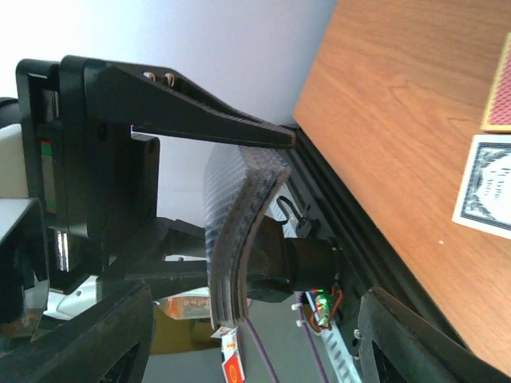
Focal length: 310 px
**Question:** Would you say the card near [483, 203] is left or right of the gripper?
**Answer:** Right

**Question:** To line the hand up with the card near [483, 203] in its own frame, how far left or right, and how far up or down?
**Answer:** 14.9 centimeters to the right; 2.6 centimeters down

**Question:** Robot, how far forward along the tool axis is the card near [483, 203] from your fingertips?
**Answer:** 11.4 centimeters

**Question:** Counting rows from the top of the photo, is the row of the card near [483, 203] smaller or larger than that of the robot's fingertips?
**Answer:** Smaller

